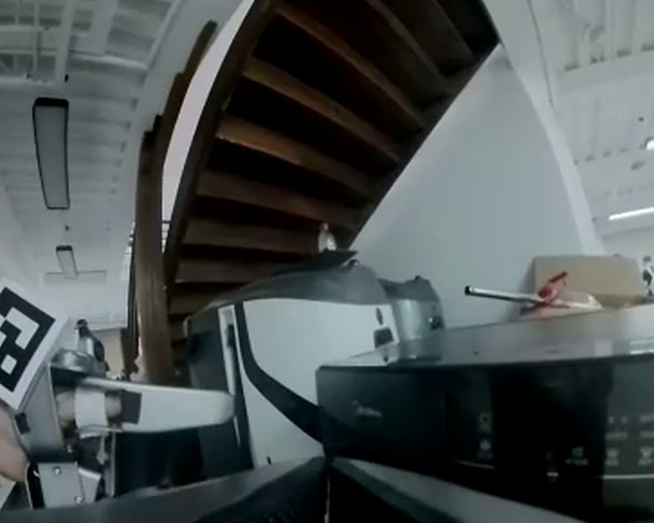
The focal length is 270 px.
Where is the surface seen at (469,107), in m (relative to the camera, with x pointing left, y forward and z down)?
(-0.907, 1.621, -1.046)

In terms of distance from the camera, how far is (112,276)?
4023 millimetres

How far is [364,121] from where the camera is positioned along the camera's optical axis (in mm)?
1602

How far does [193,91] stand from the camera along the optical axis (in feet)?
4.254

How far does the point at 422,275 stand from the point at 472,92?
1279 mm

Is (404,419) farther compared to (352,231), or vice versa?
(352,231)

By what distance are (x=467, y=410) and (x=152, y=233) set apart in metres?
1.789

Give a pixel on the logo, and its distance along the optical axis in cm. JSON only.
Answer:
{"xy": [364, 410], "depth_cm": 28.3}

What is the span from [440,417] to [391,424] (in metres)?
0.061

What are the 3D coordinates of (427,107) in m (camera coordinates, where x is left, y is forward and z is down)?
(-0.668, 1.753, -1.075)

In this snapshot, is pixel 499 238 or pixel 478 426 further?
pixel 499 238

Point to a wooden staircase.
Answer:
(346,58)

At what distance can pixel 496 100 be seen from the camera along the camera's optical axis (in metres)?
1.520

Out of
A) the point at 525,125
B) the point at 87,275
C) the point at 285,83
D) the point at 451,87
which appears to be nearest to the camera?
the point at 285,83

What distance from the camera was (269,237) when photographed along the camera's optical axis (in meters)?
1.756

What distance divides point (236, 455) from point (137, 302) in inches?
44.43

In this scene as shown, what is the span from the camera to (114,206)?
2.706 meters

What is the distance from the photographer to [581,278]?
1.081 m

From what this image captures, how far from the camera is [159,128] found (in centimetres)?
152.4
